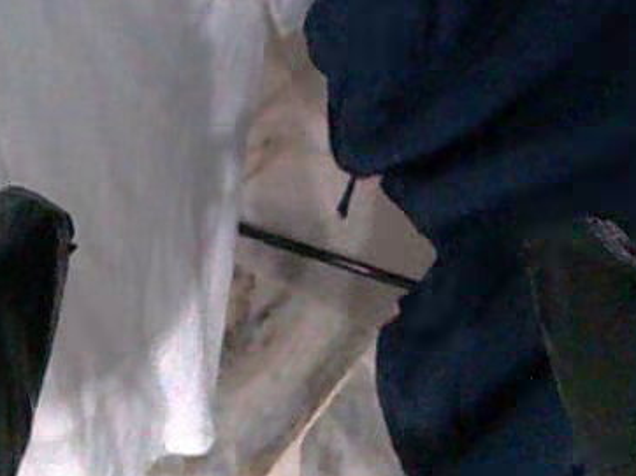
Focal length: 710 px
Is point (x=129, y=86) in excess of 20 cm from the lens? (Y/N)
Y.

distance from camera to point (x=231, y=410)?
Roughly 85.5 cm.

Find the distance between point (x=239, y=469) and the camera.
Roughly 81.3 cm.

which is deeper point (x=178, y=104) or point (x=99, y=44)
Point (x=178, y=104).

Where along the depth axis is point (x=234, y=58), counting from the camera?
Roughly 51.4 cm.

